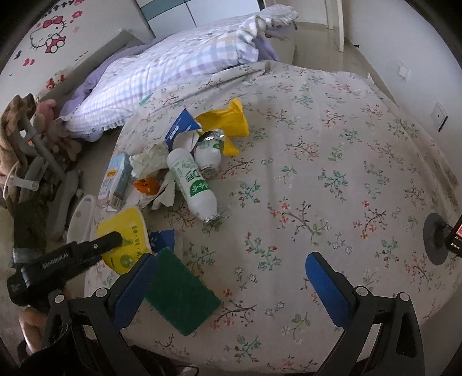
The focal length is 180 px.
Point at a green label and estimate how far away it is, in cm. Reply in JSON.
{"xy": [199, 186], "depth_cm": 22.0}
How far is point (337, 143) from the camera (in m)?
0.243
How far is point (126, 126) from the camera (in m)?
0.431
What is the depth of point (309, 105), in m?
0.294
